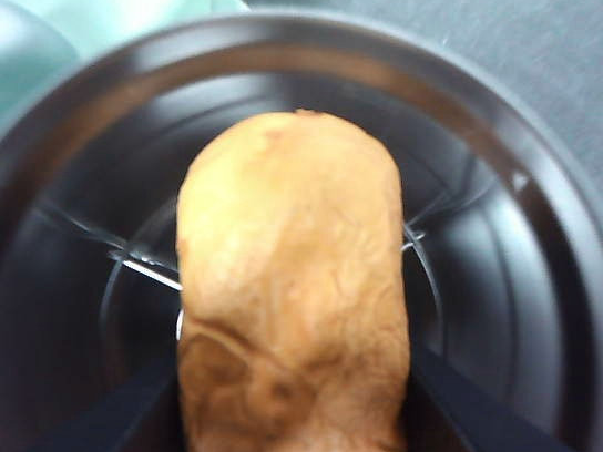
* **farther one between the spot at pixel (88, 403) and the spot at pixel (303, 296):** The spot at pixel (88, 403)
* **distance from camera to the spot at pixel (59, 80):** 108 mm
* **the spot at pixel (599, 151) z-depth:** 263 mm
